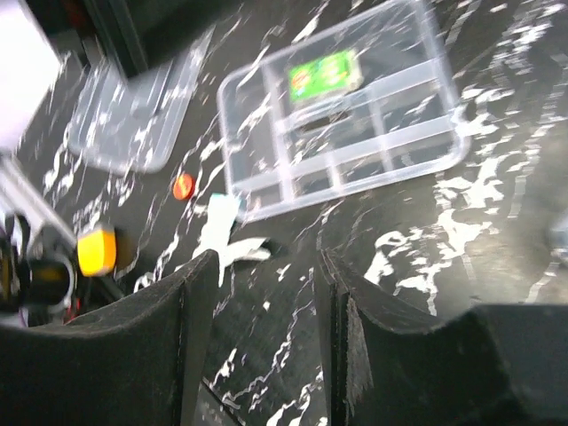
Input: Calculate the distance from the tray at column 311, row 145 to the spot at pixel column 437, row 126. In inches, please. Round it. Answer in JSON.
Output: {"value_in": 4}
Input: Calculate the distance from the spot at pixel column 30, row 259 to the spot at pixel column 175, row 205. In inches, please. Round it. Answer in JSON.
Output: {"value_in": 7}
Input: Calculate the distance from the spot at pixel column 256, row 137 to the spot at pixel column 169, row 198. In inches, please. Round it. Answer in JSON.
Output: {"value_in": 5}
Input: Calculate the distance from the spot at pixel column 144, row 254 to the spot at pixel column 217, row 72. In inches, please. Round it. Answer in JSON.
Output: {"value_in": 9}
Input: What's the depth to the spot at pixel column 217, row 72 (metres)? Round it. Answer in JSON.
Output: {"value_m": 0.40}
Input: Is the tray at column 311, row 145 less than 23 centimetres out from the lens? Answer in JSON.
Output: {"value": false}
